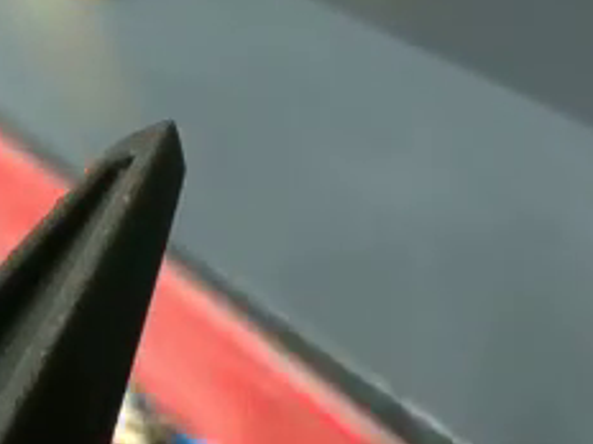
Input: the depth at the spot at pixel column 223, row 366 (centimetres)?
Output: 26.5 centimetres
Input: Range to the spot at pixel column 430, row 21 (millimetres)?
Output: 348 millimetres
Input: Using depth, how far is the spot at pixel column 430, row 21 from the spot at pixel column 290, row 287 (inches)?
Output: 5.7 inches
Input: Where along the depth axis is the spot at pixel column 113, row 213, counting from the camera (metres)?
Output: 0.107 metres
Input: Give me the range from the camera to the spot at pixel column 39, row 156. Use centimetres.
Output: 32.4 centimetres
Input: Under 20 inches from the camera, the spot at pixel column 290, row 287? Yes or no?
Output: yes
